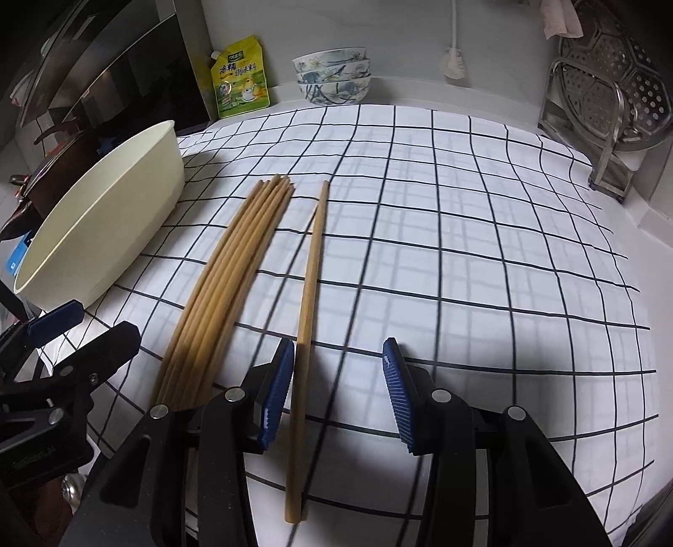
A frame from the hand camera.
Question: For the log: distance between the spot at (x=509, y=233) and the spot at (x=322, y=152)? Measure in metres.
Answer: Best guess: 0.203 metres.

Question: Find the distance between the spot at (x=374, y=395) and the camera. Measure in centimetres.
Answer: It's 11.7 centimetres away.

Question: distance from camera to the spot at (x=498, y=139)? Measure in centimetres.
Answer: Approximately 22.9 centimetres.

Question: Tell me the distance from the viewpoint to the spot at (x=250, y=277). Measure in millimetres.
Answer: Close to 165 millimetres.

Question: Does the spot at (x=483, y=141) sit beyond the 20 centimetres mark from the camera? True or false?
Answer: true

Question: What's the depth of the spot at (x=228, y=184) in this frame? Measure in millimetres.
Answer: The depth is 242 millimetres.

